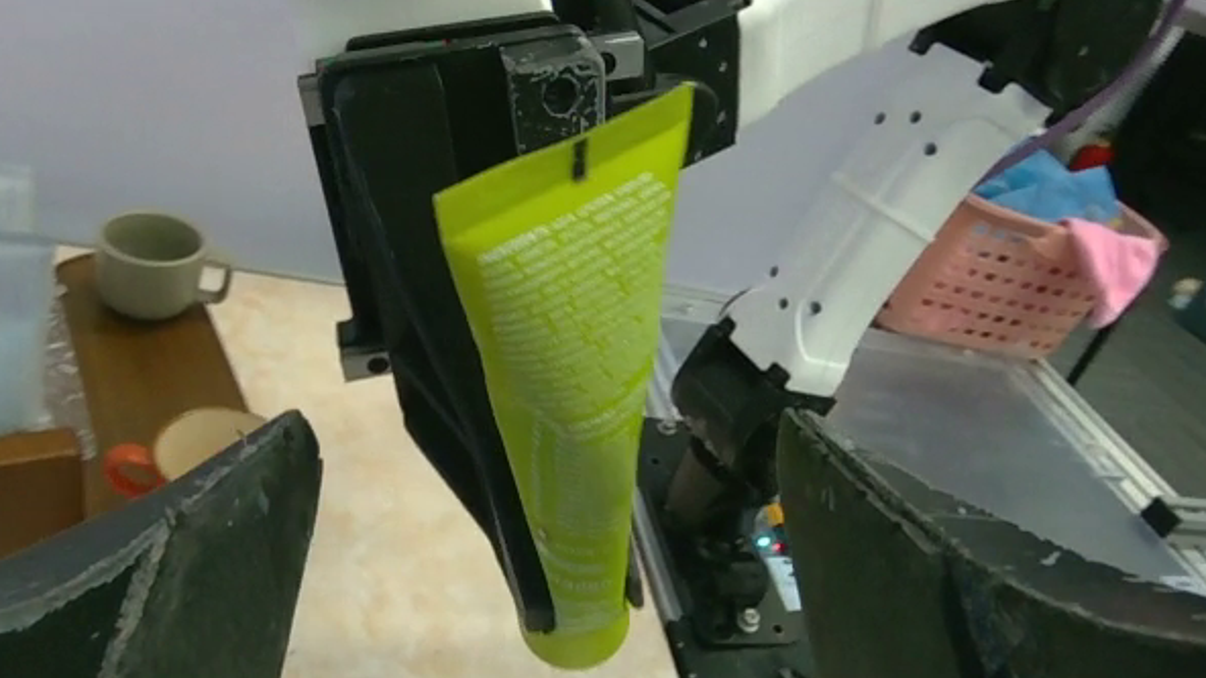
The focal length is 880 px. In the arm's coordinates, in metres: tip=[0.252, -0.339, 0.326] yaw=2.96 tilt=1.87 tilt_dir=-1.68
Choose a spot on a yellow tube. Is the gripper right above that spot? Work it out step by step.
Yellow tube: at (553, 233)
Where the gripper would land: (546, 429)
Gap right in the image ≈ -0.008 m
Gap up in the image ≈ -0.002 m
Image right, in the arm's axes = (cos(yaw), sin(yaw)) = (cos(2.96), sin(2.96)) = (-0.984, 0.181)
Image up, in the arm's axes = (-sin(yaw), cos(yaw)) = (-0.181, -0.984)
Move = gap right × image right + gap up × image up = -0.008 × (-0.984, 0.181) + (-0.002) × (-0.181, -0.984) = (0.008, 0.001) m
New position = tip + move = (0.252, -0.339) + (0.008, 0.001) = (0.260, -0.338) m
Length of the move = √(0.008² + 0.001²) = 0.008 m
Lined up (within 0.02 m)? 0.008 < 0.02, so yes
